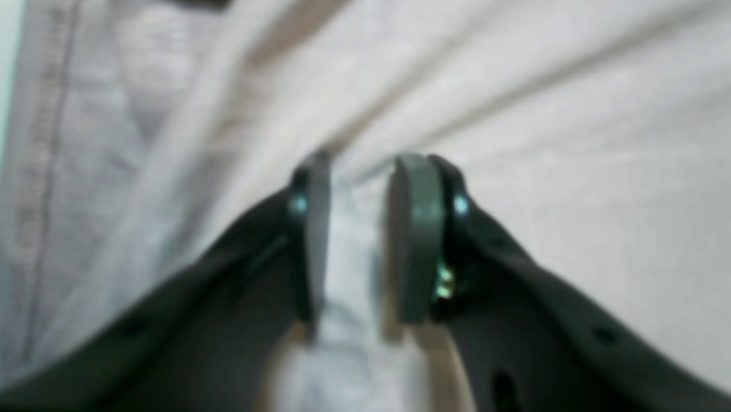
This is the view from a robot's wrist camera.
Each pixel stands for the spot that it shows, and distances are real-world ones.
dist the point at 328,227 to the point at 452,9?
Straight line: 0.076 meters.

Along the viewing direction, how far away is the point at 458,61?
0.121 meters, roughly.

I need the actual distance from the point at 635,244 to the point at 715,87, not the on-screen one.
Somewhere around 0.054 meters.

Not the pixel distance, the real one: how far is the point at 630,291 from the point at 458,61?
Close to 0.087 meters.

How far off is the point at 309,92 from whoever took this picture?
Depth: 0.123 meters.

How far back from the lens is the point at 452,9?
Roughly 0.121 meters from the viewpoint.

